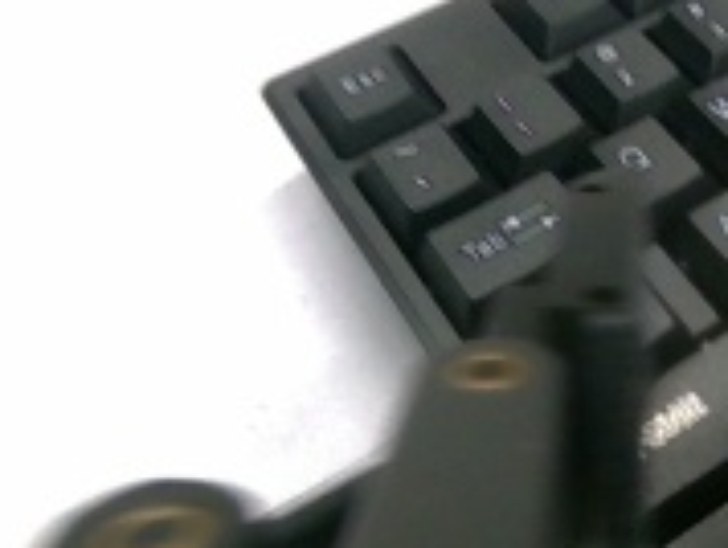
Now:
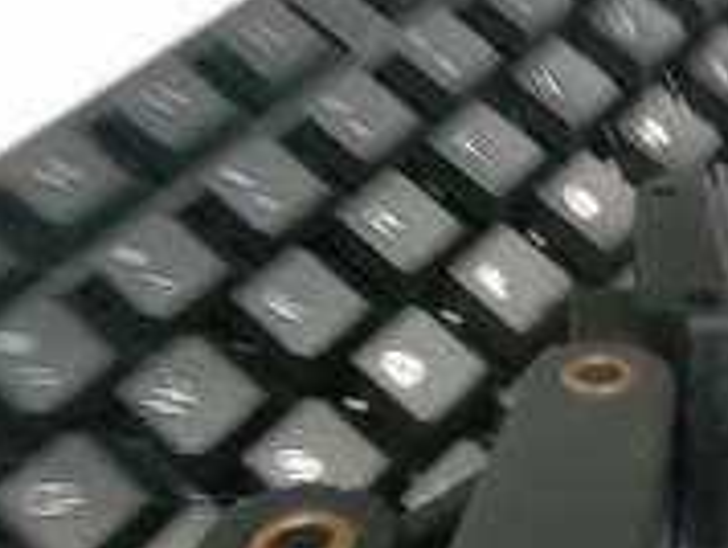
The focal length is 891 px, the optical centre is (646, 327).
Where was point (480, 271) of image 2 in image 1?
out of view
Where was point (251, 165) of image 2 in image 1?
out of view
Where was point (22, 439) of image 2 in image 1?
[606, 123]
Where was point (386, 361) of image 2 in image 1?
out of view
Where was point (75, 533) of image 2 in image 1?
[652, 183]
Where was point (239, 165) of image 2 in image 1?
out of view
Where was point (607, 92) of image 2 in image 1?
out of view
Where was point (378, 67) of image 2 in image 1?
out of view
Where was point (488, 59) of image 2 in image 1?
out of view
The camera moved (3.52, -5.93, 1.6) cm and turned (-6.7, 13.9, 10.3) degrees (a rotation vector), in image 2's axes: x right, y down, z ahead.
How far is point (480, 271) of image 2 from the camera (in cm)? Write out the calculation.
Same point in image 1: out of view, so can't triangulate
Depth ≈ 13.3 cm
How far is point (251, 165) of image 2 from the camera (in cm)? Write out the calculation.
Same point in image 1: out of view, so can't triangulate
Depth ≈ 13.5 cm
